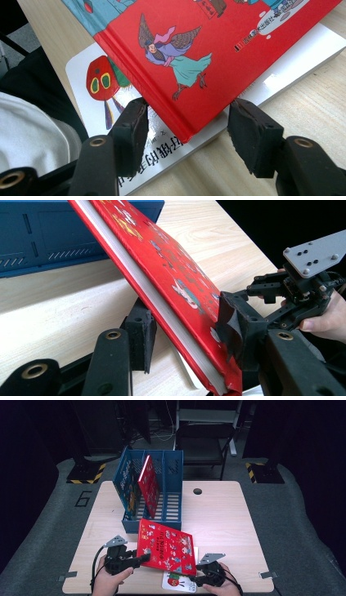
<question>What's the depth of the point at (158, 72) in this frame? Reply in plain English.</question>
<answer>The photo places the point at (158, 72) at a depth of 8.6 cm.</answer>
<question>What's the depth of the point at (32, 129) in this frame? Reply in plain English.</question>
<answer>The photo places the point at (32, 129) at a depth of 17.7 cm.</answer>
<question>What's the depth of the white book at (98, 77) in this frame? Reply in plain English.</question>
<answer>The photo places the white book at (98, 77) at a depth of 14.6 cm.</answer>
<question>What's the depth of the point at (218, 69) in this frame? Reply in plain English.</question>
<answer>The photo places the point at (218, 69) at a depth of 8.9 cm.</answer>
